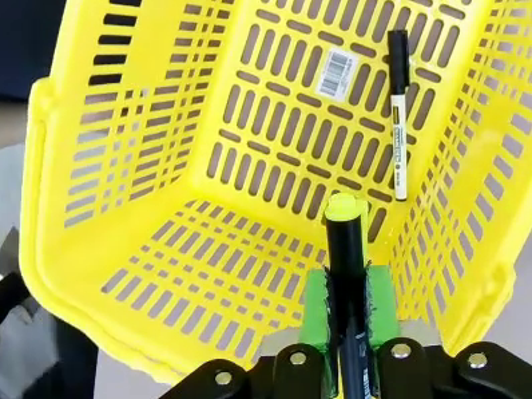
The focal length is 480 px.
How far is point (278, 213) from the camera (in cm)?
42.1
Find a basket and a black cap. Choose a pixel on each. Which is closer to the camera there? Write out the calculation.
Basket: pixel (211, 99), depth ≈ 40.4 cm
Black cap: pixel (399, 52), depth ≈ 35.9 cm
Comparison: 35.9 < 40.4
Closer to the camera: black cap
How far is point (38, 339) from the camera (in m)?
1.72
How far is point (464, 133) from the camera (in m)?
0.32
